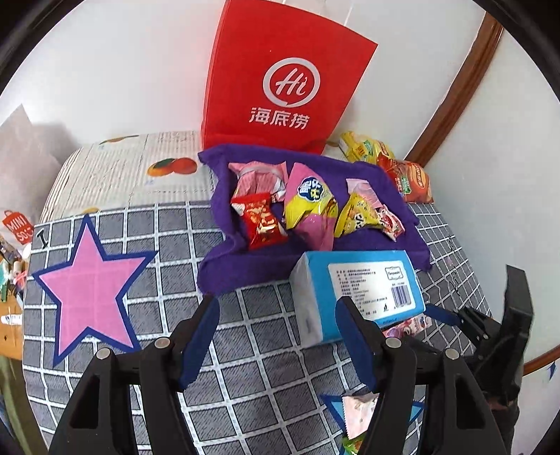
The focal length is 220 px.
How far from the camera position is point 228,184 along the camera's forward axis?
274 mm

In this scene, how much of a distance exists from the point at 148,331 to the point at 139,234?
0.117 meters

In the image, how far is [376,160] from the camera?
0.460 meters

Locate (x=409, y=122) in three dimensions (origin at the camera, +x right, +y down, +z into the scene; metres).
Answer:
(0.411, -0.342, 0.544)

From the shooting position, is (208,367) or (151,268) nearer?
(208,367)

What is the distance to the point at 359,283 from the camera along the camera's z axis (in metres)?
0.206

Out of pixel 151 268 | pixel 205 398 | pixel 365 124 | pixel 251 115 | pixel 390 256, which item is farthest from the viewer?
pixel 365 124

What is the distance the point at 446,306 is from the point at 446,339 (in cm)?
6.9

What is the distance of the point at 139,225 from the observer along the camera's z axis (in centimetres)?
23.1

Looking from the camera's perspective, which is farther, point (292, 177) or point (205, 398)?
point (292, 177)

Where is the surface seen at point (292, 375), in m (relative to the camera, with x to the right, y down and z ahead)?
(0.013, 0.149, 0.183)

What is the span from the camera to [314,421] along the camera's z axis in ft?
0.501

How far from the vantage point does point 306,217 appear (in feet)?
0.857

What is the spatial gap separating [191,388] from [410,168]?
571 millimetres

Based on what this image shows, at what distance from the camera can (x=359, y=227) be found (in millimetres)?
302

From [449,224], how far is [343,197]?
20.47 inches

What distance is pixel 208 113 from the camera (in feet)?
0.904

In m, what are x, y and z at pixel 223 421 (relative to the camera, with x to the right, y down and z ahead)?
(-0.053, 0.178, 0.136)

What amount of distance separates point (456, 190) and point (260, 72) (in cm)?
69.6

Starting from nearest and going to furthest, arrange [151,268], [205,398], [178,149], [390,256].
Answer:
[205,398] → [151,268] → [390,256] → [178,149]

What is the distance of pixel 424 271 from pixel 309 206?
0.270m

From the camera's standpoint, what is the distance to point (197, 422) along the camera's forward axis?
12.8 centimetres

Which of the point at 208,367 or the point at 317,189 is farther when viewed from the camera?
the point at 317,189
